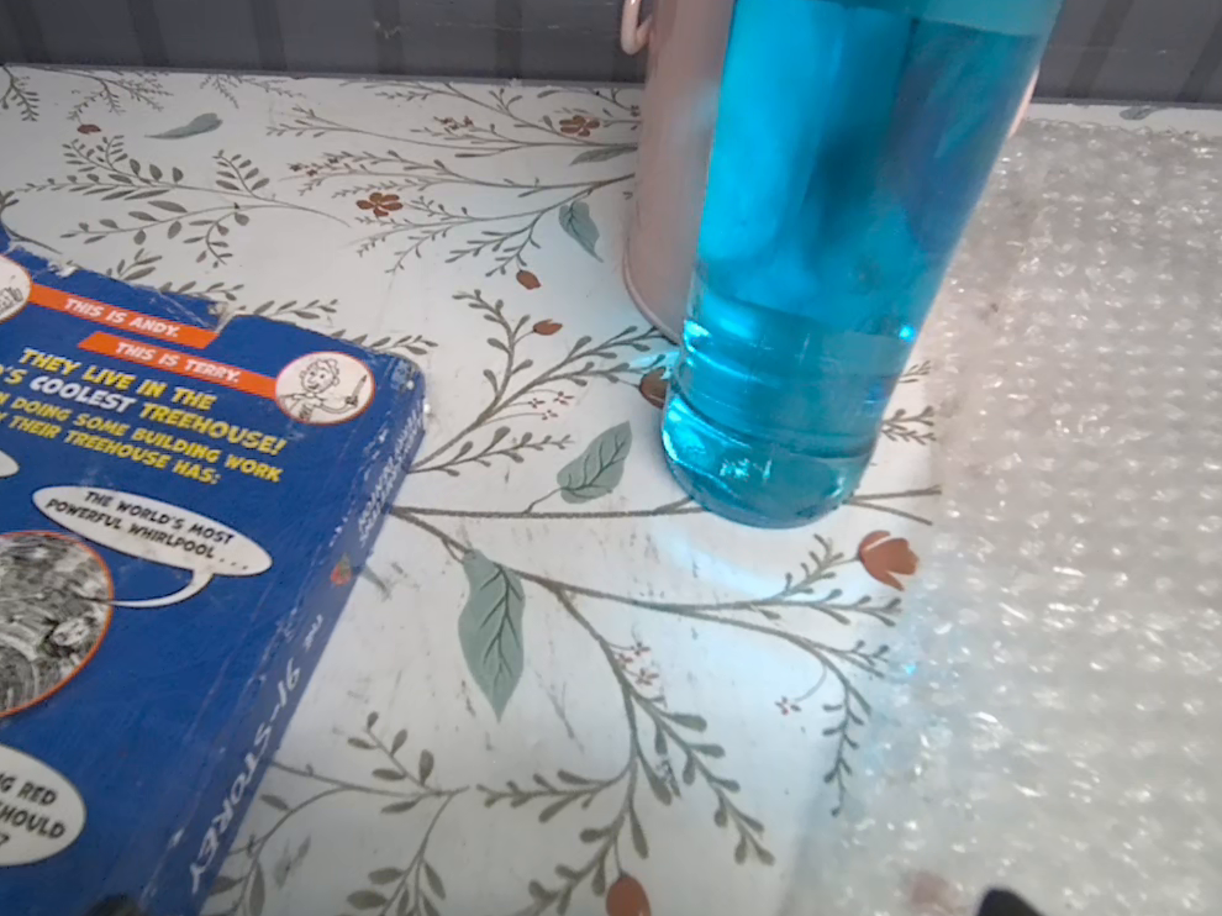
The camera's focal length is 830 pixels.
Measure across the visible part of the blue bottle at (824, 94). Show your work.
Actual size: about 5.0 cm
Opposite edges: (725, 66), (1002, 144)
Size in pixels = sqrt((1002 - 725)^2 + (144 - 66)^2) = 288 px
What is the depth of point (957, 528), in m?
0.210
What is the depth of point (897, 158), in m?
0.144
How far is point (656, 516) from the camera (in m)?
0.209
